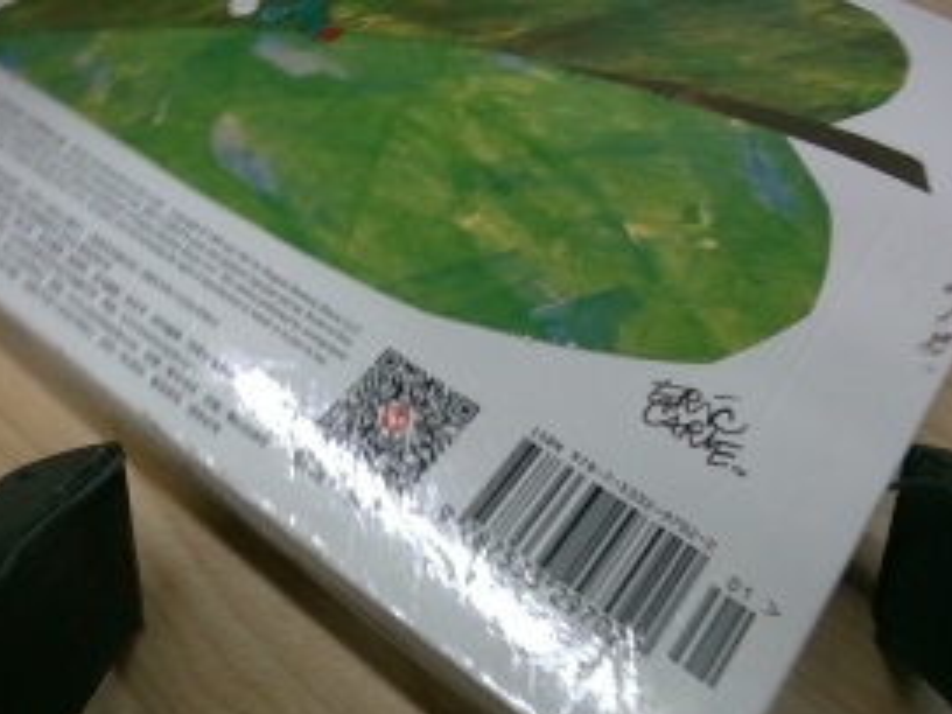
[request] Would moving the QR code at (397, 418) a bit to the right, as the camera sees it, bring it sideways closer to the barcode at (544, 509)?
[reply] yes
[request] Which way do you tap the QR code at (397, 418), left or right in this view, to open the gap between it and the barcode at (544, 509)?
[reply] left
